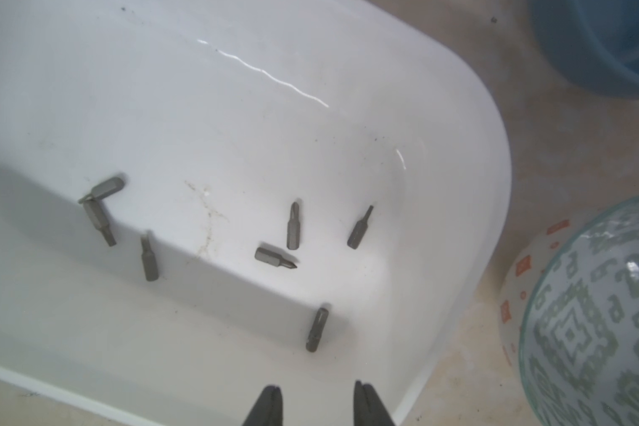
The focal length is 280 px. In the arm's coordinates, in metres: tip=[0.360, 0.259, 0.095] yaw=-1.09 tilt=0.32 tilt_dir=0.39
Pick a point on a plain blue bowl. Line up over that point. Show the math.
Plain blue bowl: at (598, 9)
Spot straight below the gripper: (324, 296)
Error right in the image ≈ 0.144 m
Error up in the image ≈ 0.151 m
Image right, in the arm's axes = (cos(yaw), sin(yaw)) = (cos(-1.09), sin(-1.09)) = (0.462, -0.887)
Image up, in the arm's axes = (-sin(yaw), cos(yaw)) = (0.887, 0.462)
Move = error right × image right + error up × image up = 0.144 × (0.462, -0.887) + 0.151 × (0.887, 0.462) = (0.200, -0.058) m
Goal = tip + move = (0.360, 0.259) + (0.200, -0.058) = (0.560, 0.201) m
Length of the move = √(0.200² + (-0.058)²) = 0.208 m
Lined up to begin with (within 0.02 m)? 0.208 ≥ 0.02, so no
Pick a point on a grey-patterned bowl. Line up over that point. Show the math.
Grey-patterned bowl: at (623, 352)
Spot straight below the gripper: (324, 296)
Error right in the image ≈ 0.172 m
Error up in the image ≈ -0.025 m
Image right, in the arm's axes = (cos(yaw), sin(yaw)) = (cos(-1.09), sin(-1.09)) = (0.462, -0.887)
Image up, in the arm's axes = (-sin(yaw), cos(yaw)) = (0.887, 0.462)
Move = error right × image right + error up × image up = 0.172 × (0.462, -0.887) + (-0.025) × (0.887, 0.462) = (0.057, -0.164) m
Goal = tip + move = (0.360, 0.259) + (0.057, -0.164) = (0.417, 0.095) m
Length of the move = √(0.057² + (-0.164)²) = 0.174 m
Lined up to begin with (within 0.02 m)? 0.174 ≥ 0.02, so no
